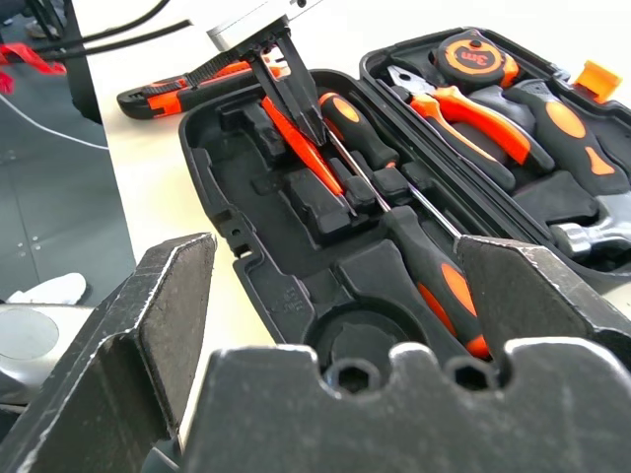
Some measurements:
1. Which of the spot at 27,263 and the spot at 302,132 is at the front, depth-wise?
1) the spot at 27,263
2) the spot at 302,132
2)
2. What's farther from the viewpoint: the spot at 142,330 or the spot at 595,280?
1) the spot at 142,330
2) the spot at 595,280
2)
3. How much more distant from the viewpoint is the spot at 457,137 than the spot at 307,310?
1) 2.4 in
2) 8.9 in
3) 4.6 in
4) 1.3 in
1)
